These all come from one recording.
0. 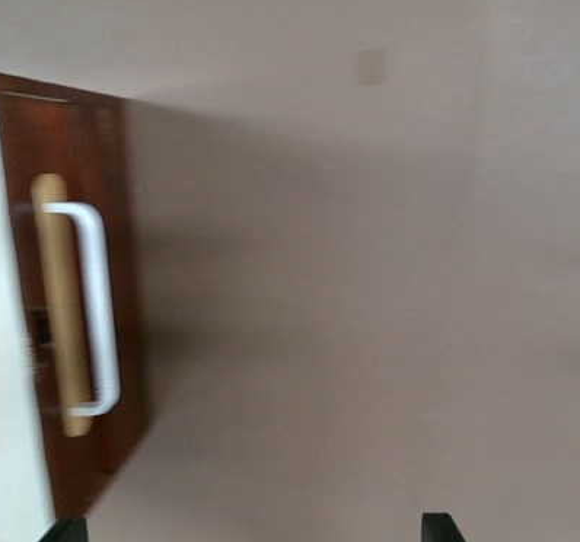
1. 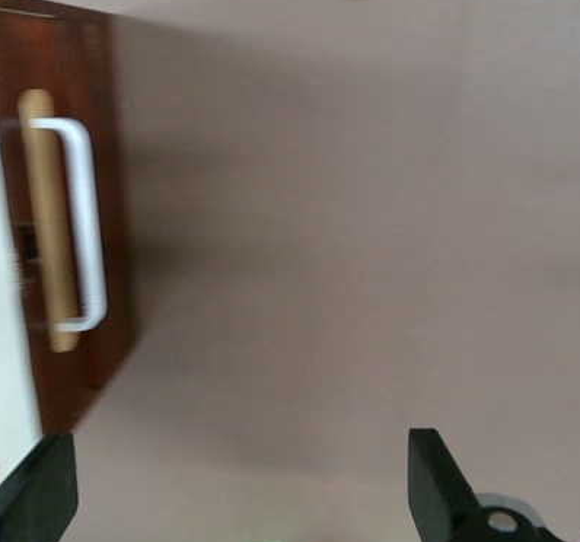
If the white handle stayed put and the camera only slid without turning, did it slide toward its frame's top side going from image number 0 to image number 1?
No.

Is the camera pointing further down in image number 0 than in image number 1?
No.

